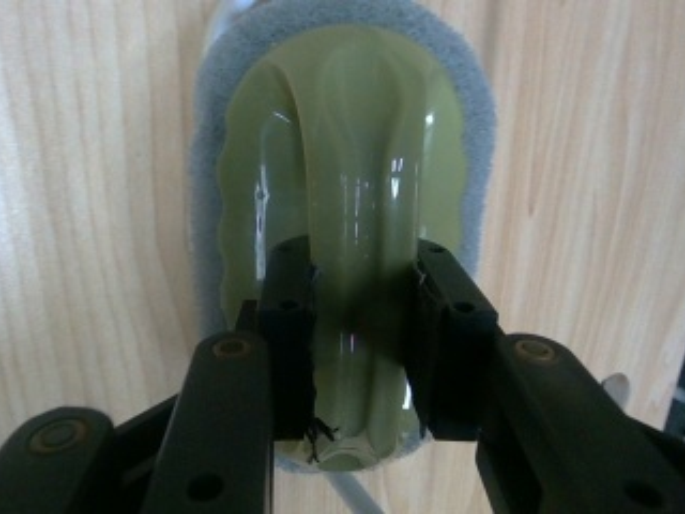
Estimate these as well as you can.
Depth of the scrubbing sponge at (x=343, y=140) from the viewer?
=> 8.9 centimetres
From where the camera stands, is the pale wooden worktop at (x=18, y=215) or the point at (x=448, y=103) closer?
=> the point at (x=448, y=103)
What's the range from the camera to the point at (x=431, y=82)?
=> 9.4 centimetres
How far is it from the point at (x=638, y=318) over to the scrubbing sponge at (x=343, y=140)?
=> 30.0 centimetres
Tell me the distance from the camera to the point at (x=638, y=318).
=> 31.2 centimetres
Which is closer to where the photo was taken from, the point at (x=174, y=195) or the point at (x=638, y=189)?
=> the point at (x=174, y=195)
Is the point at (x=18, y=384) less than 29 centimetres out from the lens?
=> yep
